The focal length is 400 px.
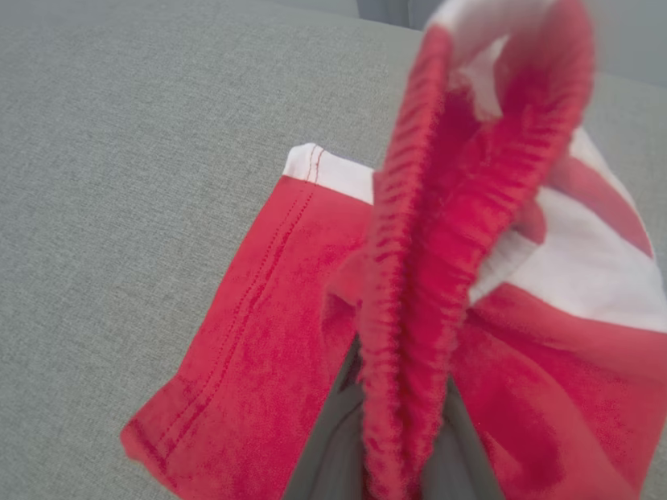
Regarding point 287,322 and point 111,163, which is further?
point 111,163

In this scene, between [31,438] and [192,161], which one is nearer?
[31,438]

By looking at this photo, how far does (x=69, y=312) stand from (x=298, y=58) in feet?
0.675

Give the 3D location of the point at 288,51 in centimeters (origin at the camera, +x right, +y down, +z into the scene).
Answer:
(-3.0, -13.7, 28.4)

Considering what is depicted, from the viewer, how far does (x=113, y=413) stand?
19.0 centimetres

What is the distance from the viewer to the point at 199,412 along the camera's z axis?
6.99 inches

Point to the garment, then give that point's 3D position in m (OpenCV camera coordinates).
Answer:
[260,337], at (-0.033, 0.040, 0.187)

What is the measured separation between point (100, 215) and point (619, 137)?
301 millimetres

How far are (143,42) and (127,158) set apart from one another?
0.392 ft

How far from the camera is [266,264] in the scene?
0.204 m

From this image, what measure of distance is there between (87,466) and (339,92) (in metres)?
0.238

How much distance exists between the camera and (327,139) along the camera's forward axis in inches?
9.55

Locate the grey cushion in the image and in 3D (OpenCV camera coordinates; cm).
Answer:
(35, 176), at (-18.2, -4.5, 26.7)

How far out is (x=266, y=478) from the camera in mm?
159

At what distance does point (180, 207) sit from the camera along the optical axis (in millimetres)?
234

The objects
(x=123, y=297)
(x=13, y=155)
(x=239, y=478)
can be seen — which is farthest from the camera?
(x=13, y=155)

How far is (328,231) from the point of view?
0.673 feet

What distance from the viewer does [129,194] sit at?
24.5cm

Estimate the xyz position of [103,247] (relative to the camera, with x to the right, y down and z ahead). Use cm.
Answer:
(-12.3, -0.1, 23.1)
